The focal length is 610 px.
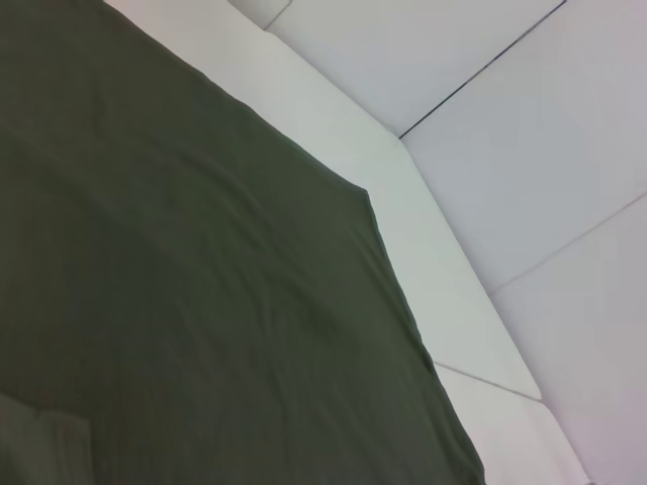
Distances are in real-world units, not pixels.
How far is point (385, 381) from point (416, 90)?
2.367ft

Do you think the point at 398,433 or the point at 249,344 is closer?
the point at 249,344

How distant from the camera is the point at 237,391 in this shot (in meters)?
0.385

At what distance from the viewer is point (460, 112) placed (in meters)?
1.143

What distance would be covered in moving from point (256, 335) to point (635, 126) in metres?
0.761

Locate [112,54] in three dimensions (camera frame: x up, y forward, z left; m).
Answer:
(0.161, 0.519, 0.170)

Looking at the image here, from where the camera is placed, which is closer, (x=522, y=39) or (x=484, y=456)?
(x=484, y=456)

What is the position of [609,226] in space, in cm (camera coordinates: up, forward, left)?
(2.9, 91.4, -43.0)

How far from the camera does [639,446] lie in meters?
0.799

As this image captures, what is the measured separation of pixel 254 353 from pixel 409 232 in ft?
1.647

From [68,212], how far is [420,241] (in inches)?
23.76

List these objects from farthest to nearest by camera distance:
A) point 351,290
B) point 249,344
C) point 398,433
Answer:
point 351,290, point 398,433, point 249,344

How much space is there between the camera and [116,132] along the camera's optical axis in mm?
455

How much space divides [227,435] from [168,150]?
0.244m

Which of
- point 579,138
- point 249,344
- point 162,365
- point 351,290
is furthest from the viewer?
point 579,138

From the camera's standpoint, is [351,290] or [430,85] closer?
[351,290]

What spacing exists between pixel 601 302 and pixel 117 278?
744mm

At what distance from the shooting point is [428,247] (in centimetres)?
91.0

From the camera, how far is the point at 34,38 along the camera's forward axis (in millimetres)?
445

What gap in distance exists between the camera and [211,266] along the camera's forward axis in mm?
445

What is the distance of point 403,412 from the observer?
53.4cm

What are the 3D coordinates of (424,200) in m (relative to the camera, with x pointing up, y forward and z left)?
(0.079, 1.066, -0.186)

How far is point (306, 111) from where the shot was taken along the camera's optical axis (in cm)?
84.5
